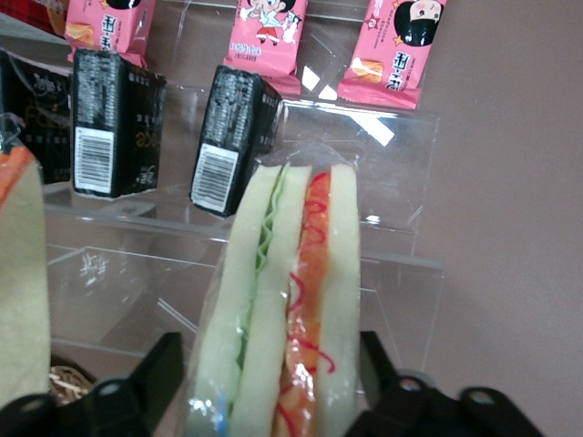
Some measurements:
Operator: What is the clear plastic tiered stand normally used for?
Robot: Displaying or organizing items
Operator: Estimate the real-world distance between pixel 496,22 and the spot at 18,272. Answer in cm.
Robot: 37.1 cm
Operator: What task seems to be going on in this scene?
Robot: A gripper seems to be picking up or placing a packaged item at a clear display rack.
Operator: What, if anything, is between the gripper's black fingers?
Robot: A sandwich in clear wrapping is between the gripper's fingers.
